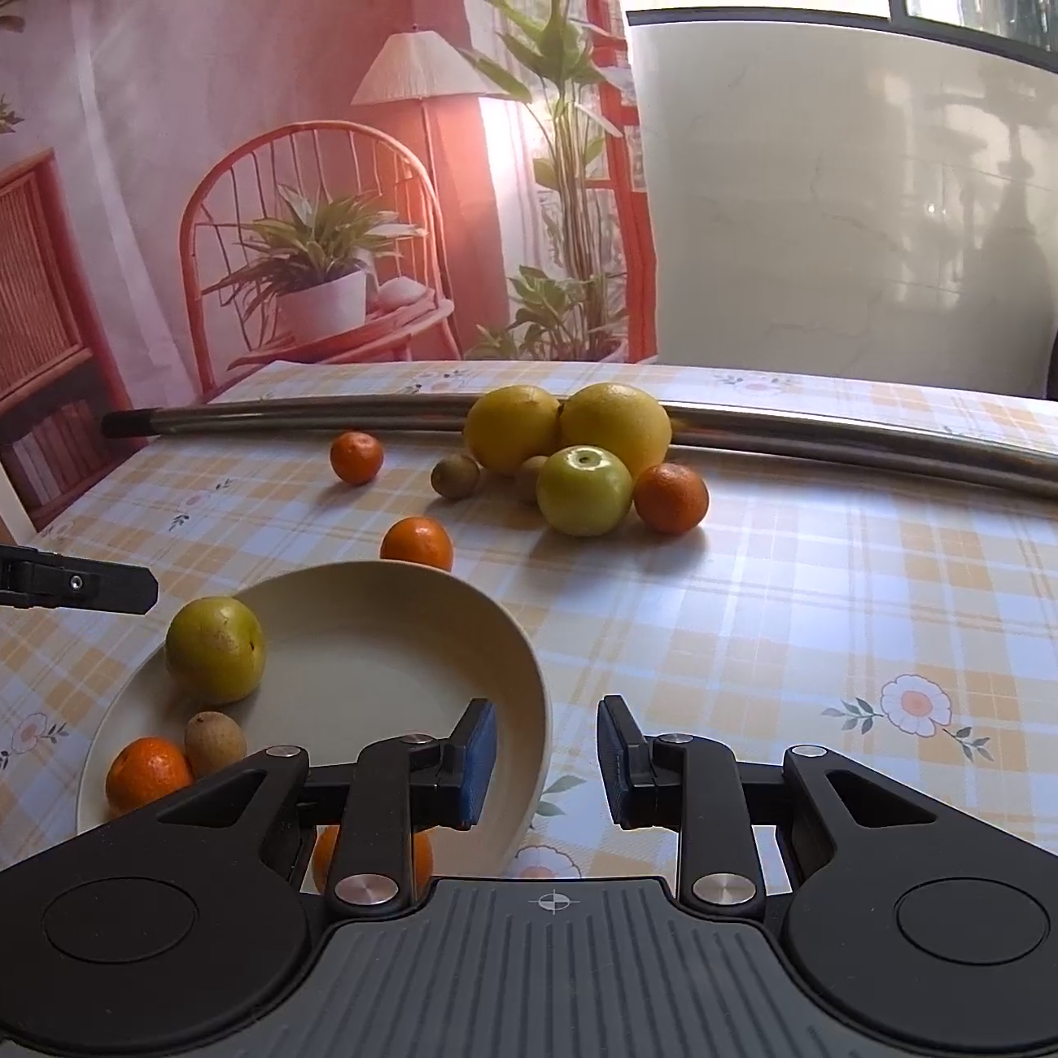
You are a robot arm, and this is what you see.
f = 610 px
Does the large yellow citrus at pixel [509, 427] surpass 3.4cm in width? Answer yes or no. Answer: Yes
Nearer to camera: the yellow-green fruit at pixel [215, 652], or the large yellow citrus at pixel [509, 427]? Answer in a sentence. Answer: Of the yellow-green fruit at pixel [215, 652] and the large yellow citrus at pixel [509, 427], the shallower in depth is the yellow-green fruit.
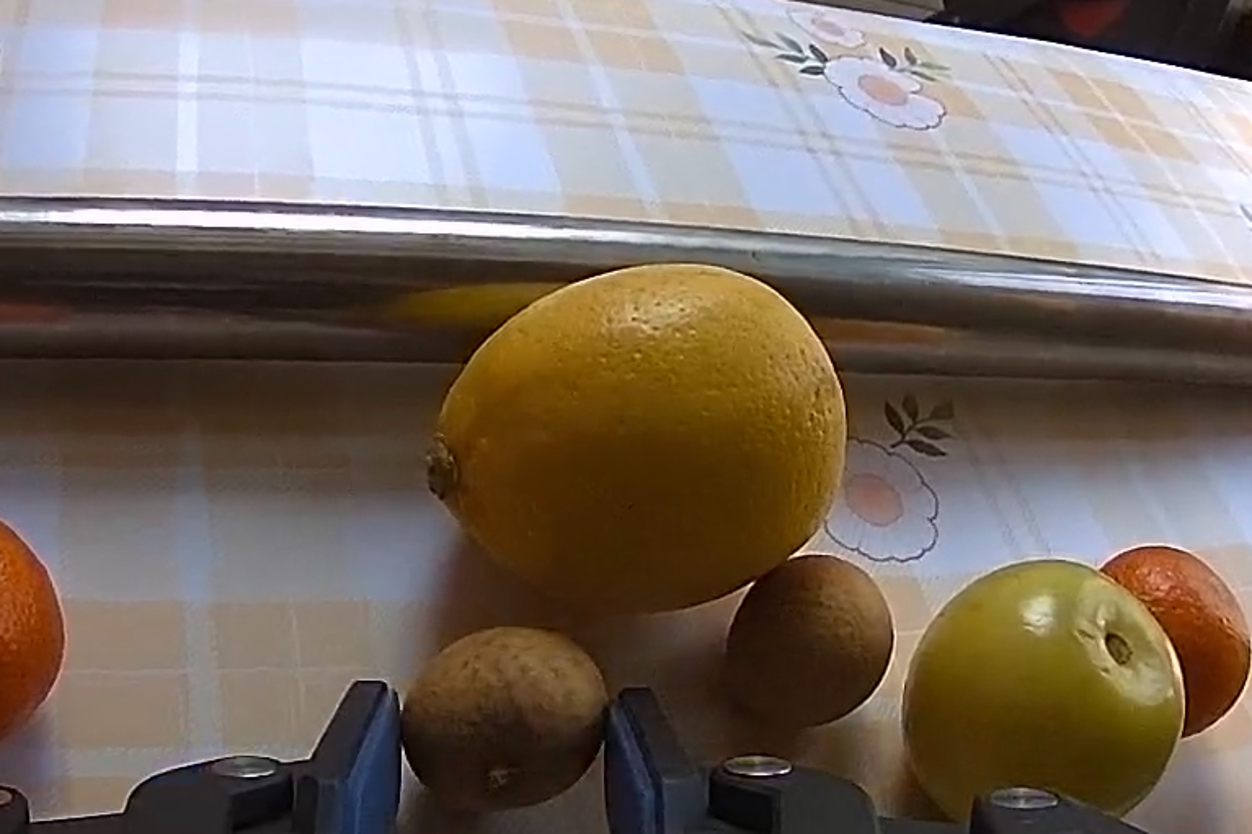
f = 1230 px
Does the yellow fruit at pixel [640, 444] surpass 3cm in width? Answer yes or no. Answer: Yes
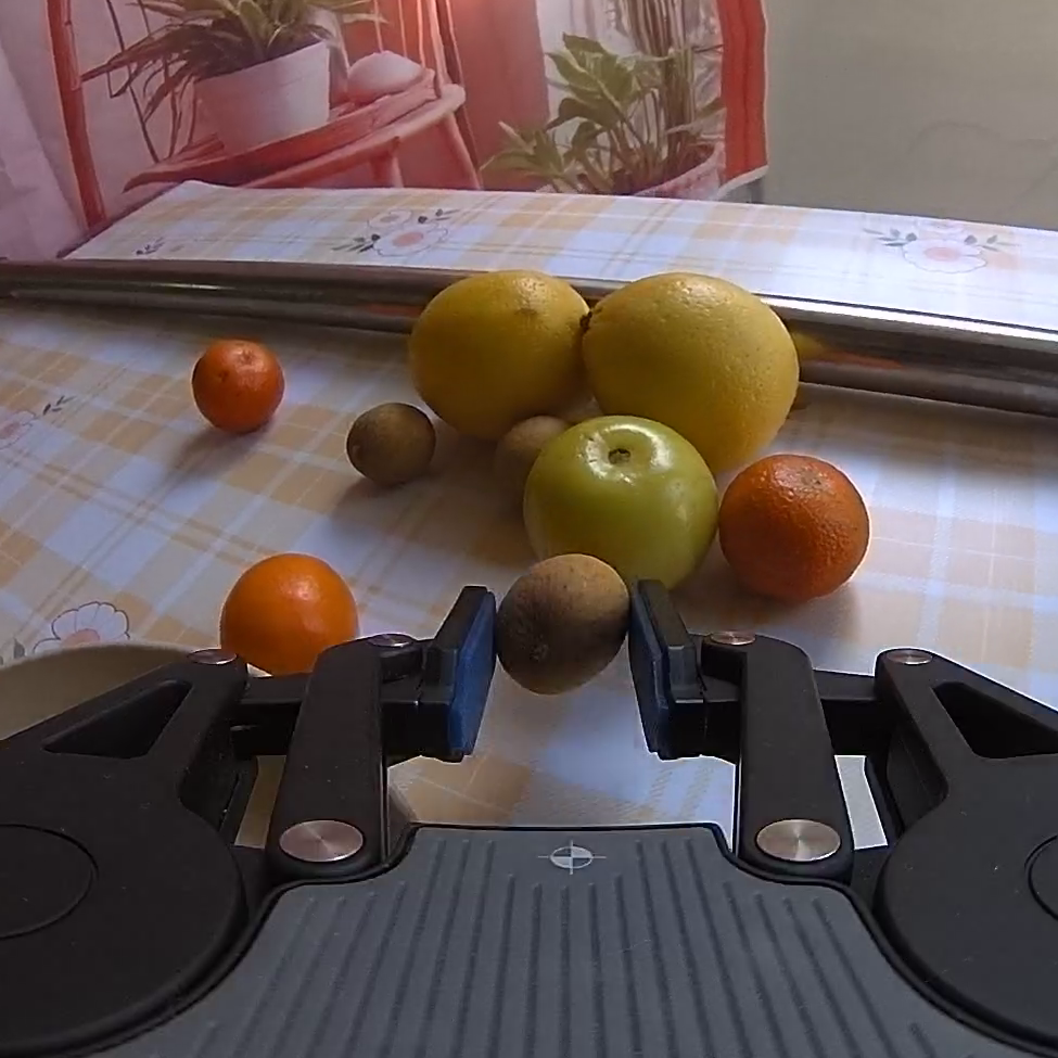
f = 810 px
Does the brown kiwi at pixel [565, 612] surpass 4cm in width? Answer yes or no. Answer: No
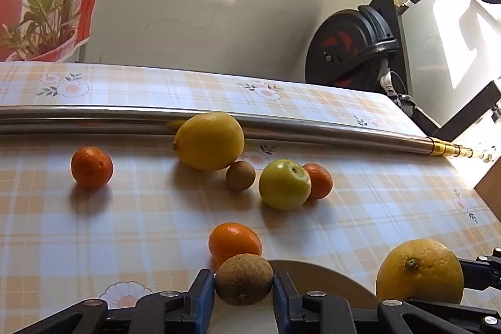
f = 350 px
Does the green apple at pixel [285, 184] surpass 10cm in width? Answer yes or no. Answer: No
